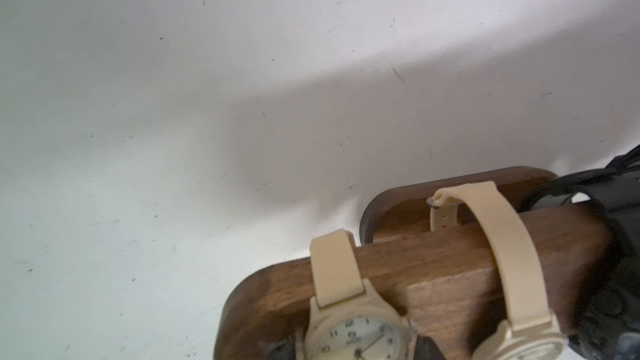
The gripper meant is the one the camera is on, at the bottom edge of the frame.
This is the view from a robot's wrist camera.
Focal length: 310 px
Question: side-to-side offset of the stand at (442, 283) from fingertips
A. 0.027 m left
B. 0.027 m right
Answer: B

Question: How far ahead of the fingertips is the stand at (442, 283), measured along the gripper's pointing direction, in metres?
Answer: 0.011 m

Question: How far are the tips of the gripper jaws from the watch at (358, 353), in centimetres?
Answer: 0.5 cm

